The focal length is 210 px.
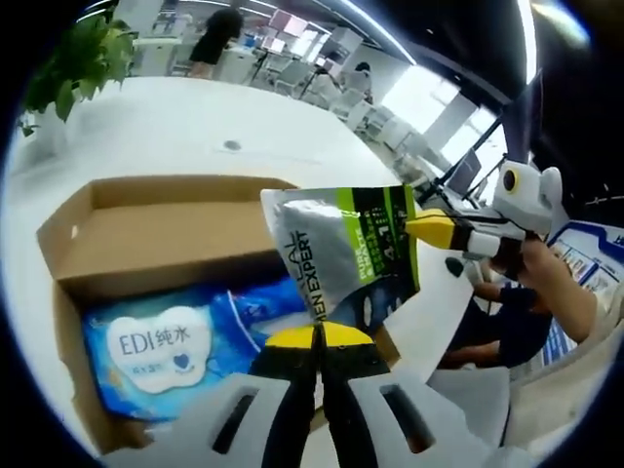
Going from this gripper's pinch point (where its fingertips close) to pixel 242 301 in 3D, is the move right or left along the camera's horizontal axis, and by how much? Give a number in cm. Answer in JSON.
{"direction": "left", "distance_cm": 7.2}

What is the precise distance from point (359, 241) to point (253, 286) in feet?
0.387

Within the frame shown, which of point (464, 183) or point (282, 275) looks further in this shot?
point (464, 183)

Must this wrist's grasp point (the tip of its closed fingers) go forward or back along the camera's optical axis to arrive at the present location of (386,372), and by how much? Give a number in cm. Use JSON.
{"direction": "back", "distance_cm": 6.8}

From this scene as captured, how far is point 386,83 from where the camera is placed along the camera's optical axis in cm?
420.4

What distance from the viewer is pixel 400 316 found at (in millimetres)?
338

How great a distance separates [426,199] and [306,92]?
2.893 meters

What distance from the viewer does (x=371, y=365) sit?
0.062m

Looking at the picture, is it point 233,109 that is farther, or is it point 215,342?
point 233,109

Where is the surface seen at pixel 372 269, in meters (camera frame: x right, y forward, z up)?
(0.044, 0.165, -0.031)

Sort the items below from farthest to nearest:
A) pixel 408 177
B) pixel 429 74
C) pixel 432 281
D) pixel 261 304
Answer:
pixel 429 74 > pixel 408 177 > pixel 432 281 > pixel 261 304

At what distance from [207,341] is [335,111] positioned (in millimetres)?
3038

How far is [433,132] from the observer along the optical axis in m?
3.916

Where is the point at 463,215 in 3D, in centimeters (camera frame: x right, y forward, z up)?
(15.2, 18.0, 1.8)

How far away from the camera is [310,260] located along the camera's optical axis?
0.421ft

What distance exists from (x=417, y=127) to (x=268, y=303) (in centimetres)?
530.7

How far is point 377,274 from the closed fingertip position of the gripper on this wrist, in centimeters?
7.1

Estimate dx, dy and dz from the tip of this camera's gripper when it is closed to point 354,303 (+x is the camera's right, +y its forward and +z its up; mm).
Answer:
(29, 28, -5)

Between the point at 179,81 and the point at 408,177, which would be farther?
the point at 408,177

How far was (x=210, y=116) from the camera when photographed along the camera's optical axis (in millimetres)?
435

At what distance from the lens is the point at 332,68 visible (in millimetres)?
2916

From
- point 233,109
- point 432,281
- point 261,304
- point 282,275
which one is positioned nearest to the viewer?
point 261,304

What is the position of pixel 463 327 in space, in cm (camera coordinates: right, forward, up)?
(78.2, 83.3, -51.5)

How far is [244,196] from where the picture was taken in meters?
0.297

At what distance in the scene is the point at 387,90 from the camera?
4295 millimetres

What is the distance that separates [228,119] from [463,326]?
137.2cm

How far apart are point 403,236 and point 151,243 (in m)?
0.272
